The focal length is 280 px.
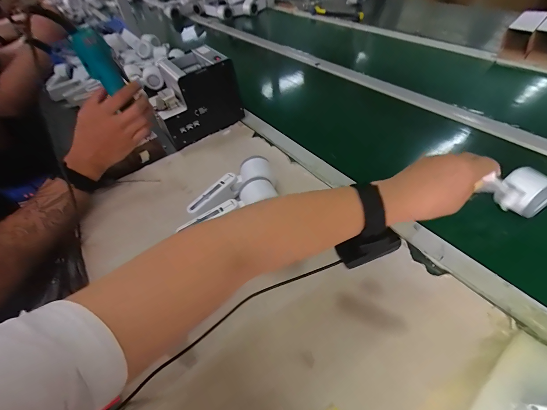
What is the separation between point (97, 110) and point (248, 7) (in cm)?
106.2

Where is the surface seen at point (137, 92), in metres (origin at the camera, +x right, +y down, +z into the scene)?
(-0.221, -0.184, 0.450)

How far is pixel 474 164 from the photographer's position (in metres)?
0.295

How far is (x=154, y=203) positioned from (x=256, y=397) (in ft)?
1.167

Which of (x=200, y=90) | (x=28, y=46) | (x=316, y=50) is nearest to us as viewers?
(x=200, y=90)

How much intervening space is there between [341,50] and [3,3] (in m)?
1.483

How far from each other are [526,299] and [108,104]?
0.636 m

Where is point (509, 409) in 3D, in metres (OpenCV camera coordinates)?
(0.225, 0.195, 0.262)

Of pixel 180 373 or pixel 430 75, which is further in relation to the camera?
pixel 430 75

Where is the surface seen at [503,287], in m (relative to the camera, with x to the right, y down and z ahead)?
(0.286, 0.102, 0.343)

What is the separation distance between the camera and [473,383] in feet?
0.917

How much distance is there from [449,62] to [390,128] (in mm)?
534

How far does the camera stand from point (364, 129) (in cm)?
132.0

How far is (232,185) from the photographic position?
0.475m

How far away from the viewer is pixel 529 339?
0.300 m

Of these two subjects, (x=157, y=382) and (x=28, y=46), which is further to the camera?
(x=28, y=46)

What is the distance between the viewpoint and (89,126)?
0.398m

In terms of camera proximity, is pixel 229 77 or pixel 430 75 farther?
pixel 430 75

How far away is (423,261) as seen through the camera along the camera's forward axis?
38.1cm

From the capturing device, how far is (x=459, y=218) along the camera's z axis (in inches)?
17.73

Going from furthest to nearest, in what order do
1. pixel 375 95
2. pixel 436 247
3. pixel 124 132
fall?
pixel 375 95 > pixel 124 132 > pixel 436 247

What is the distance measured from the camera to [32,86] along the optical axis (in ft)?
2.346

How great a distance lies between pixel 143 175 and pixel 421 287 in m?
0.524
